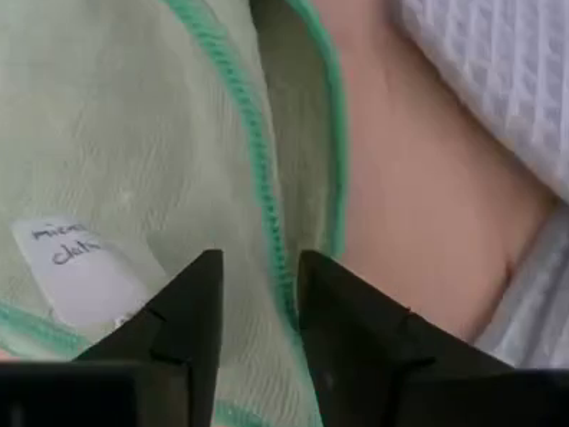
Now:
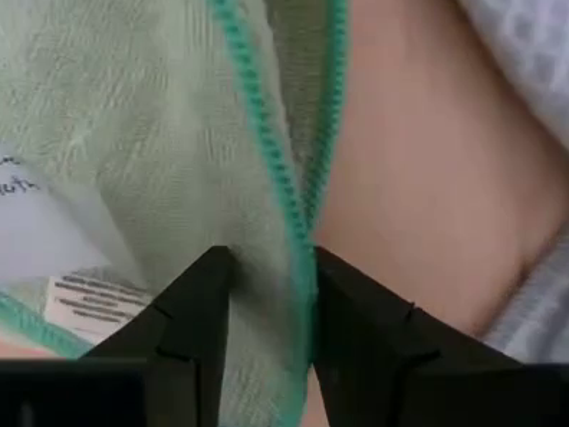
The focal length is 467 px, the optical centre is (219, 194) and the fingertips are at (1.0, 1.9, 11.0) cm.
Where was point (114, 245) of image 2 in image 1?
[158, 281]
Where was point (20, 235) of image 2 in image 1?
[83, 282]
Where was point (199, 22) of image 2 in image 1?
[218, 96]
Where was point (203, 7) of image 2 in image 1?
[220, 84]
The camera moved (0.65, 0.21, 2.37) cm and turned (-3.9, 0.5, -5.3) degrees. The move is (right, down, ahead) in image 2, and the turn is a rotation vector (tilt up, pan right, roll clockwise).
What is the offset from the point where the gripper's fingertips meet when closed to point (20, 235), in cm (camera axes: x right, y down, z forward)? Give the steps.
Same point in image 1: (83, 282)
Lens distortion: small
Corrected for the turn = (83, 282) rotated by (3.9, -0.5, 5.3) degrees = (74, 237)
Disparity in x = 74 - 20 = 54 px
Pixels from centre = 74 - 219 = -145 px
Depth = (focal length * move right - pixels from centre * move ahead) / disparity = (467 * 0.65 - (-145) * 2.37) / 54 = (303.55 - (-343.65)) / 54 = 647.2 / 54 = 12.0 cm
Right of the camera = (x - centre x) * depth / focal length = (20 - 219) * 12.0 / 467 = -5.1 cm
Down from the camera = (y - centre y) * depth / focal length = (235 - 194) * 12.0 / 467 = 1.1 cm
Offset = (right, down, depth) - fingertips = (-5.1, 1.1, 12.0) - (1.0, 1.9, 11.0) = (-6.1, -0.8, 1.0) cm
If I closed now, would that point be between the fingertips? no
